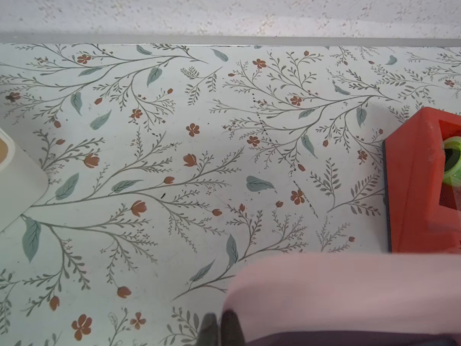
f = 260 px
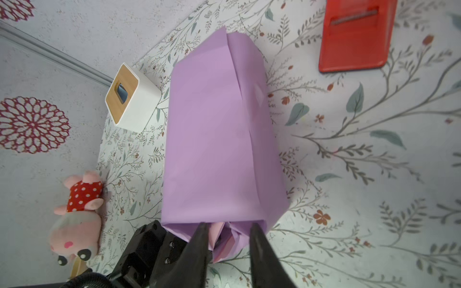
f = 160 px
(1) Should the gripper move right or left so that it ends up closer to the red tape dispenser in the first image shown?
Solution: Right
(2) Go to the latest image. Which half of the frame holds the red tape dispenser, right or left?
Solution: Right
